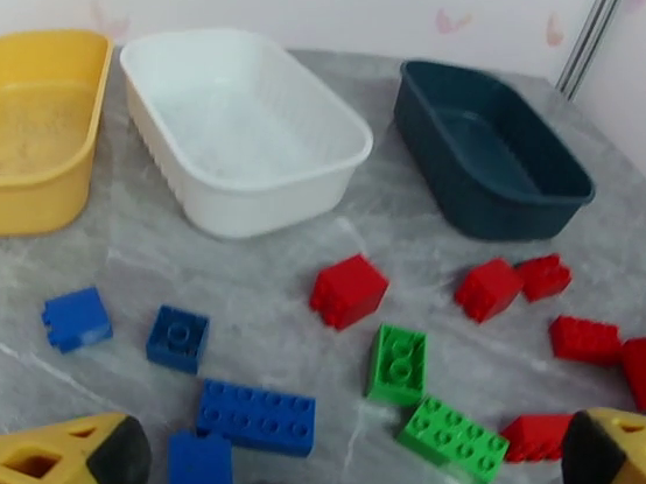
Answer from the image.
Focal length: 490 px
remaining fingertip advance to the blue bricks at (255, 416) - 10.4 cm.
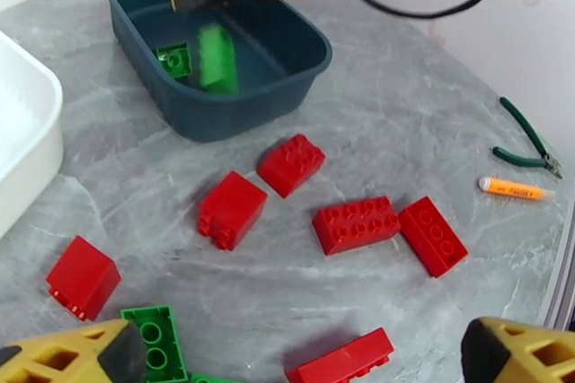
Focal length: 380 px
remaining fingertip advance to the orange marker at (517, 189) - 26.1 cm.
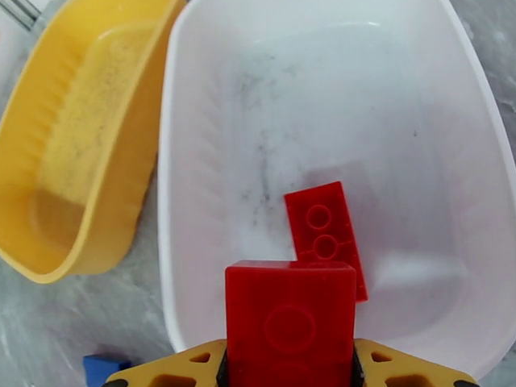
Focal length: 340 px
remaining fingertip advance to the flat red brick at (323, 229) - 8.6 cm.
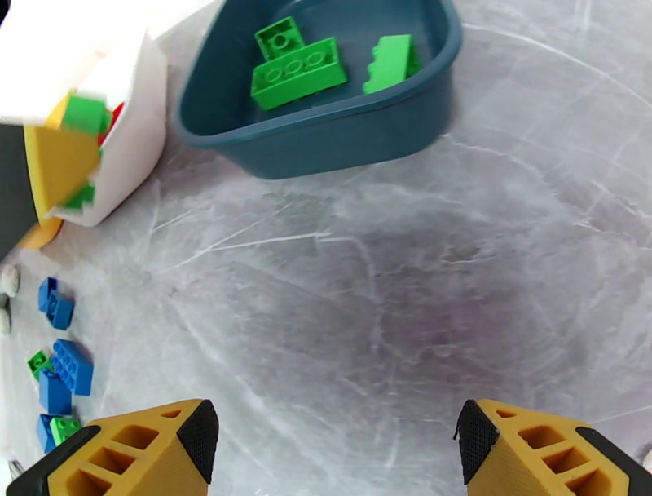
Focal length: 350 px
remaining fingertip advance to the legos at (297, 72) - 18.0 cm.
